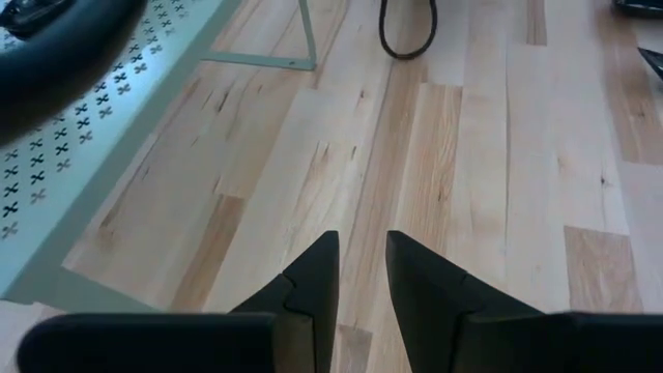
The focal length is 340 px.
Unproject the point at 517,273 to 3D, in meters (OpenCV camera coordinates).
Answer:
(0.138, 0.062, 0.250)

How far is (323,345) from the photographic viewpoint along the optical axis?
71 millimetres

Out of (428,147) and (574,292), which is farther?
(428,147)

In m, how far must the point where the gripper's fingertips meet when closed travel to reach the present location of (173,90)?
0.141

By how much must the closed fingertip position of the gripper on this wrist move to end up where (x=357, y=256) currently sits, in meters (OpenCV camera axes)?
(0.009, 0.034, 0.159)

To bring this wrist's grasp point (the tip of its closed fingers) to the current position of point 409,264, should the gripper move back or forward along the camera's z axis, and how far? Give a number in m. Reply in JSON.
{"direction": "back", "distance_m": 0.028}

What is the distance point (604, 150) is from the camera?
29.6cm

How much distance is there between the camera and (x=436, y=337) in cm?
6.8

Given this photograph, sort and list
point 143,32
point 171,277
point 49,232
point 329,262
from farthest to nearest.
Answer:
point 171,277
point 143,32
point 49,232
point 329,262

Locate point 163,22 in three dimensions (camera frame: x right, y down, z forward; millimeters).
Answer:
(-102, -100, 199)

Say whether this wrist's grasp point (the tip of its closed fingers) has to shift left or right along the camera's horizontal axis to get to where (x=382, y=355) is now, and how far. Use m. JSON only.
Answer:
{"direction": "right", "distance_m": 0.024}

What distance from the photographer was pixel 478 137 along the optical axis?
31.7cm

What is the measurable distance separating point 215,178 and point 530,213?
11.04 inches

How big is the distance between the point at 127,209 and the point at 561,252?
37.4 centimetres

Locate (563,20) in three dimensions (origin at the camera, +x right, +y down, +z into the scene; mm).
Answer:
(271, -200, 392)

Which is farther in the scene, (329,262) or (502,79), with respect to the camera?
(502,79)

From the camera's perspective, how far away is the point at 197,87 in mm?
394

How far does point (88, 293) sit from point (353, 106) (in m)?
0.277

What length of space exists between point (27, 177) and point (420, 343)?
0.173 m

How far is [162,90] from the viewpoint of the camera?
0.570 ft

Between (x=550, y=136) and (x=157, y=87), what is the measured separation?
0.323m

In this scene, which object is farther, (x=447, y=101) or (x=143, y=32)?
(x=447, y=101)

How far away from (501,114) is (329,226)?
0.203 m

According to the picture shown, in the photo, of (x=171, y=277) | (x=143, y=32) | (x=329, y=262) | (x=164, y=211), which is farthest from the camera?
(x=164, y=211)

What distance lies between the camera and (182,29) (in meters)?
0.193

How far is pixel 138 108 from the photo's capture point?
0.535 ft

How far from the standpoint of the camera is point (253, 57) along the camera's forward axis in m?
0.413
